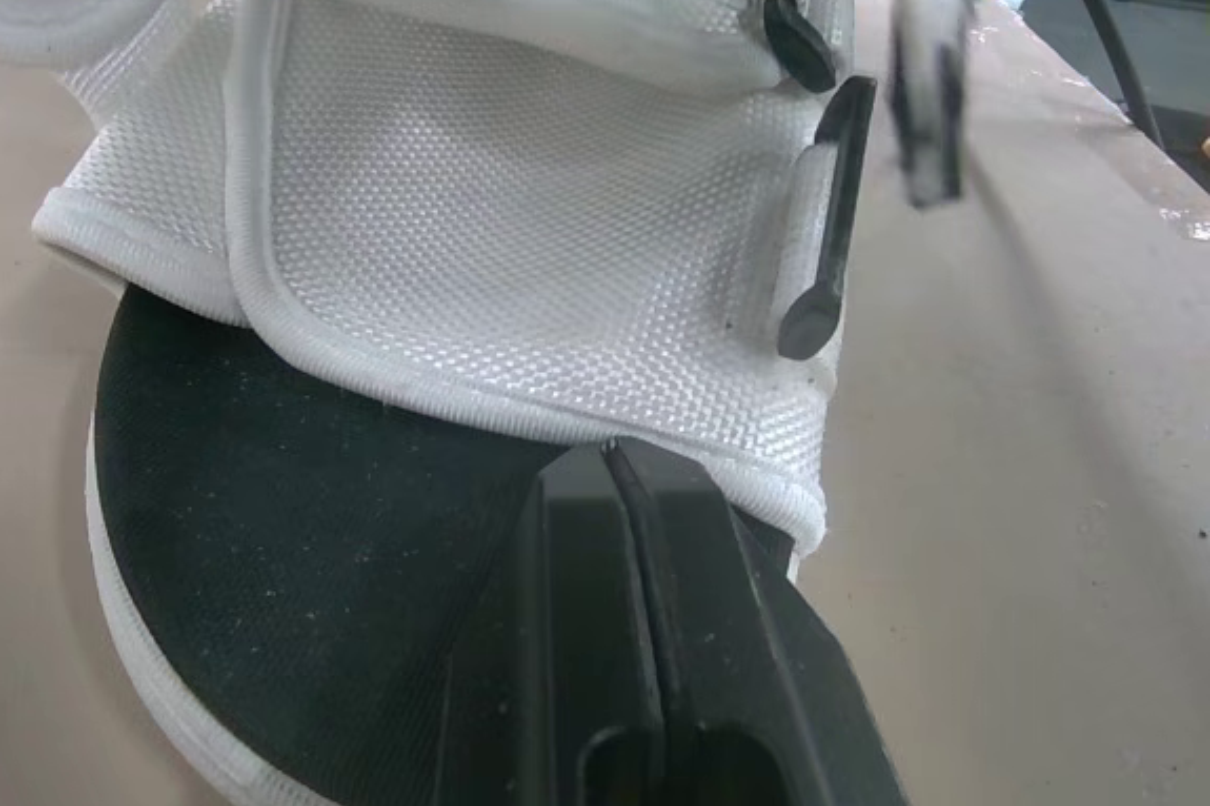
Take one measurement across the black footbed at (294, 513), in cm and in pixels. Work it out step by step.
True span ~ 4.2 cm
Edges: (217, 719), (341, 390)
Span in pixels = sqrt((341 - 217)**2 + (719 - 390)**2) = 352 px
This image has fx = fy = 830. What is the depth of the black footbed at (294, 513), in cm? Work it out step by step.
Depth = focal length * true span / span in pixels = 830 * 4.2 / 352 = 9.9 cm
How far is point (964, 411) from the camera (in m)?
0.154
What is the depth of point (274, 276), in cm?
10.9
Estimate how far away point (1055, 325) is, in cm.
18.0
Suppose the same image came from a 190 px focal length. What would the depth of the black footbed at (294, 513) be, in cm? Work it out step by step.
Depth = focal length * true span / span in pixels = 190 * 4.2 / 352 = 2.3 cm
